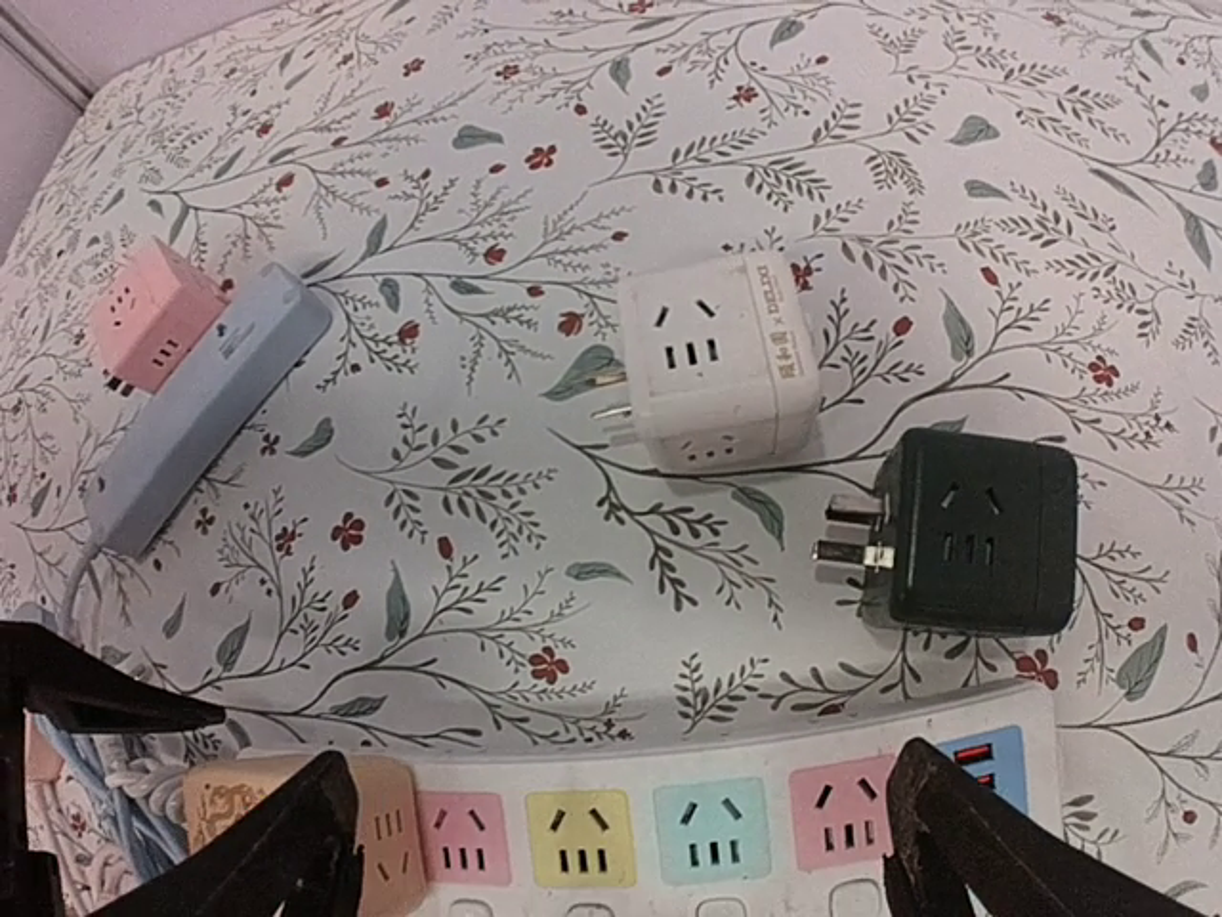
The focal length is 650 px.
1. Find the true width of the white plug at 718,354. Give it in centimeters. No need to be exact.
6 cm
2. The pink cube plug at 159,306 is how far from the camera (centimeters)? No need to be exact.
25 cm
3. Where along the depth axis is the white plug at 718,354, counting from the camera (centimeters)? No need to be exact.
19 cm
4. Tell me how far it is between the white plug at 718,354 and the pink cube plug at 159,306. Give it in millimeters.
260 mm
